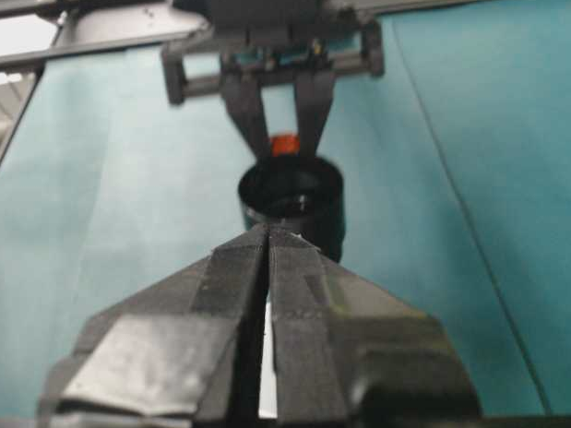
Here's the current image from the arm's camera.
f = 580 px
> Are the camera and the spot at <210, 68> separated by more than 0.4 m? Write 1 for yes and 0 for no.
1
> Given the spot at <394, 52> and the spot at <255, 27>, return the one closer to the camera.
the spot at <255, 27>
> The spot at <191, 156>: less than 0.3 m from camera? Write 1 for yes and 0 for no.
0
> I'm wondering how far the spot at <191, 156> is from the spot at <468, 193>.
0.283 m
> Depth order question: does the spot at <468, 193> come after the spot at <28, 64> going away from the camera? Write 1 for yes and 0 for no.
0
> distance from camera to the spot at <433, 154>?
0.564 m
